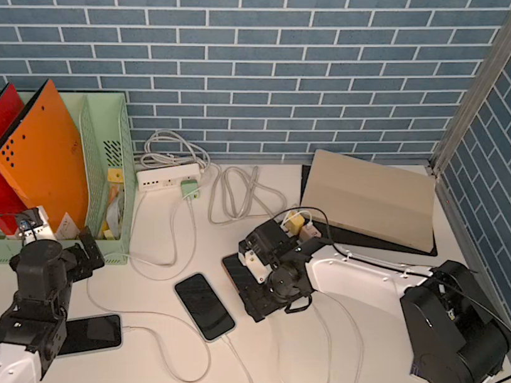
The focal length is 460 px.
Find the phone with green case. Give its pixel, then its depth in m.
(200, 304), 0.967 m
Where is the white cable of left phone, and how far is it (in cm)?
(167, 314), 96.2 cm
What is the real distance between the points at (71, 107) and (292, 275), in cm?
61.9
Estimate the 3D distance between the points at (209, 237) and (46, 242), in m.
0.516
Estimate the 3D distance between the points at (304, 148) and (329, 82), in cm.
21.9
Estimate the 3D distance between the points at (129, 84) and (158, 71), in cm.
8.2
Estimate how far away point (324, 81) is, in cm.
107.6
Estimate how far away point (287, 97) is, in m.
1.110
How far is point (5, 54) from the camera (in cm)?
102.6
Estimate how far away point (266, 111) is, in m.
1.144
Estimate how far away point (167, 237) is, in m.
1.084
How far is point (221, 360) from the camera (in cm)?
90.3
